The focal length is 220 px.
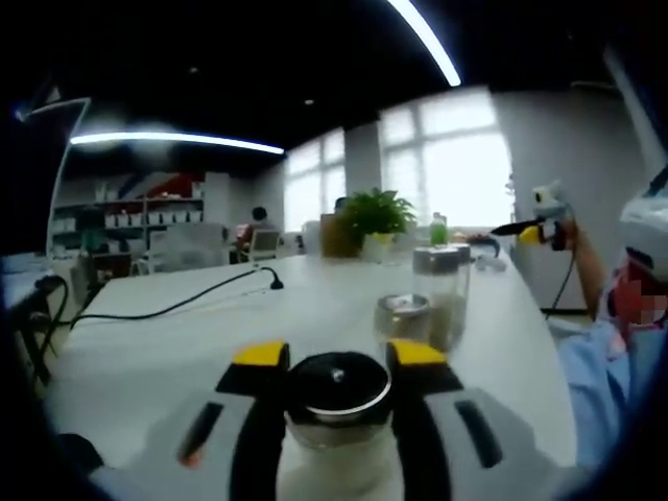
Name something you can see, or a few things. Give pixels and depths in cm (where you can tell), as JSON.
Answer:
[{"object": "white worktop", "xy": [157, 344]}, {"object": "seasoning bottle", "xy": [337, 402], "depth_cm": 7.1}]

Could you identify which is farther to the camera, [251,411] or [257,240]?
[257,240]

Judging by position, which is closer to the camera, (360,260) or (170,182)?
(360,260)

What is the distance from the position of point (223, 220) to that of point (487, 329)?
17.332 ft

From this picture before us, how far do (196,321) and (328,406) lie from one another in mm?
351

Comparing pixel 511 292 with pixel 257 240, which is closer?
pixel 511 292

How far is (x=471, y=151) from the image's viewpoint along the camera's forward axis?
2026 millimetres

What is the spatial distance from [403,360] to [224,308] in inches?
16.19

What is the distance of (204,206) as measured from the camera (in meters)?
4.192

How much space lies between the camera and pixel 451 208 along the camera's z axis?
2288 mm

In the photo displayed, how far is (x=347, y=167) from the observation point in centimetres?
321.9

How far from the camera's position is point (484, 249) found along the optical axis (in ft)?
2.785

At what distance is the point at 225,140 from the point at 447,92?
3339 millimetres

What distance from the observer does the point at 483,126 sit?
1.857m

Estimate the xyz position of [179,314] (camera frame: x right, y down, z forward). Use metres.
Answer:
(-0.318, 0.131, 0.329)

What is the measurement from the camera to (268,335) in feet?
0.941

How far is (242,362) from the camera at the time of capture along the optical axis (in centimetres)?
7.9

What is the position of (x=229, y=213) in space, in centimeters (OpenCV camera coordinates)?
(-265.2, -82.2, 469.2)
